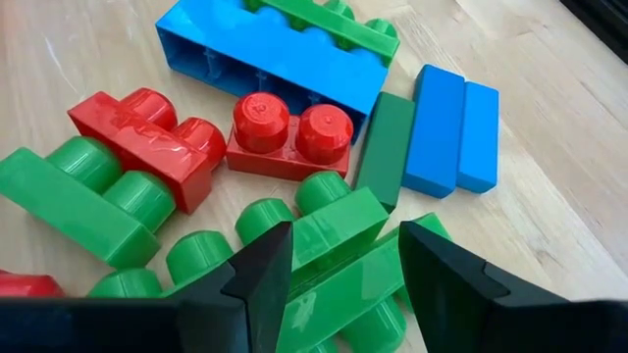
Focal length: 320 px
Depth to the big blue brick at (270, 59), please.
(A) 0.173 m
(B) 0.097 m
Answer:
(A) 0.173 m
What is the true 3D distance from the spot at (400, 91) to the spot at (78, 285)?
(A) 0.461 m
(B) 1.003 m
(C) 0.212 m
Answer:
(C) 0.212 m
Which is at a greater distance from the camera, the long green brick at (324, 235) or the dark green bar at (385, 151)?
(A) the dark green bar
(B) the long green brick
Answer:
(A) the dark green bar
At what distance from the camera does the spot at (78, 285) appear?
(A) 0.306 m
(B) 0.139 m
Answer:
(B) 0.139 m
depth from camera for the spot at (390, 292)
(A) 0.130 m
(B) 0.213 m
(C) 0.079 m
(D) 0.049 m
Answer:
(A) 0.130 m
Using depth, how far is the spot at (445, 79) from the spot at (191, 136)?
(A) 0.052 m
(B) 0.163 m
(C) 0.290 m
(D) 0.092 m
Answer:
(B) 0.163 m
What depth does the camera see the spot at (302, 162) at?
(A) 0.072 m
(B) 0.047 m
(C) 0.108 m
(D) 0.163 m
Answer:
(D) 0.163 m
